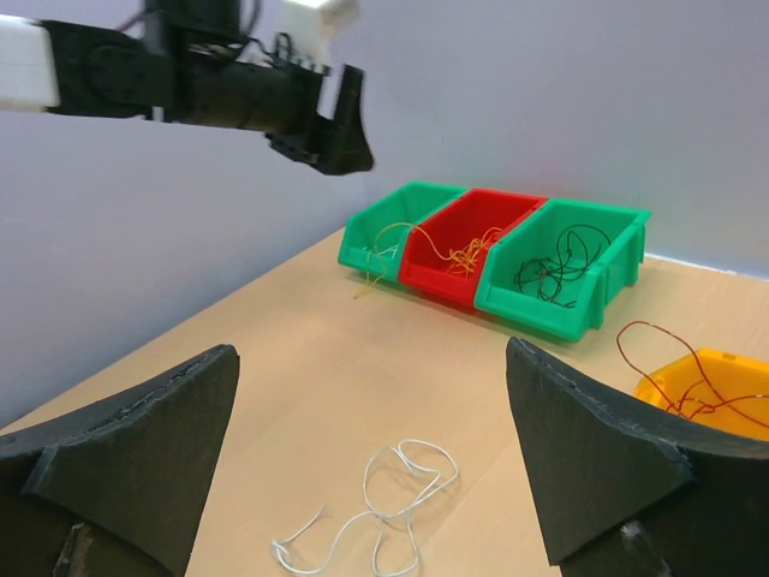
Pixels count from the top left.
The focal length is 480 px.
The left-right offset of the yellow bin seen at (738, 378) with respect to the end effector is 25 cm to the right.
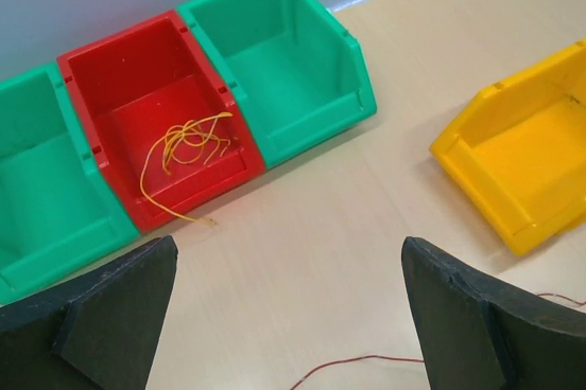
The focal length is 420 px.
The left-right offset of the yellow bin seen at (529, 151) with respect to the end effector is 22 cm to the right.
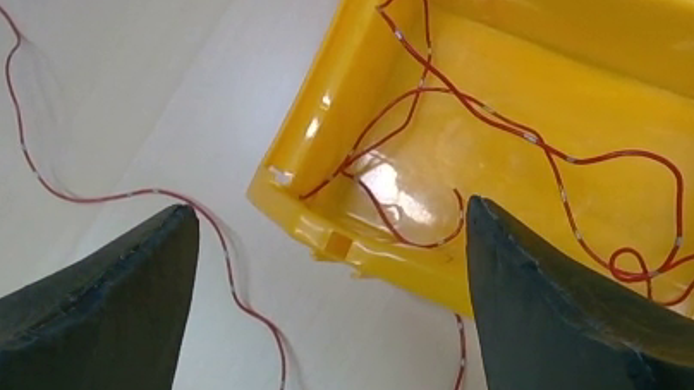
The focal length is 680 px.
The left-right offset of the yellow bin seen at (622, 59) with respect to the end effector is 11 cm to the right.
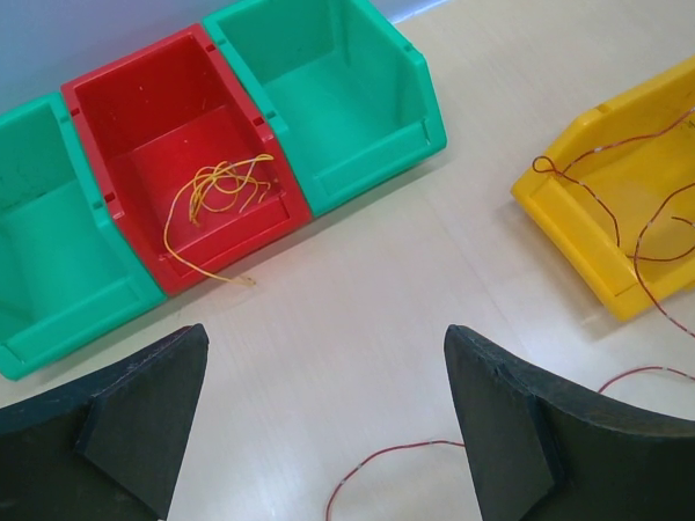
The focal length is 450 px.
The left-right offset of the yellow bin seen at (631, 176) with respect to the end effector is 23 cm to the right.
